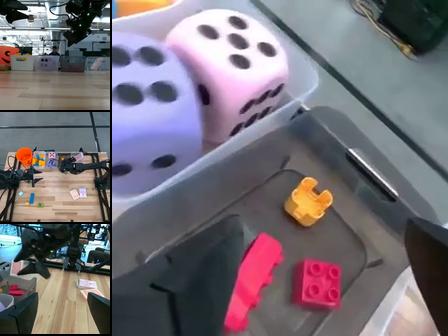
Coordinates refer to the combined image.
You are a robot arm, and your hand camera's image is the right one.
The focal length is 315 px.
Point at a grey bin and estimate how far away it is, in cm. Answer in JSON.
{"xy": [367, 179], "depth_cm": 26.9}
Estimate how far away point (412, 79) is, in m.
2.286
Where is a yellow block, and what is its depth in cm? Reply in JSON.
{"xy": [310, 201], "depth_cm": 27.1}
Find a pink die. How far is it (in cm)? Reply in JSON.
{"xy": [228, 66], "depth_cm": 22.3}
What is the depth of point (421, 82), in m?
2.320
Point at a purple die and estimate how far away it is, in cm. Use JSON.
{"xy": [117, 106], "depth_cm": 17.1}
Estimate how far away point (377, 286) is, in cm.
27.2
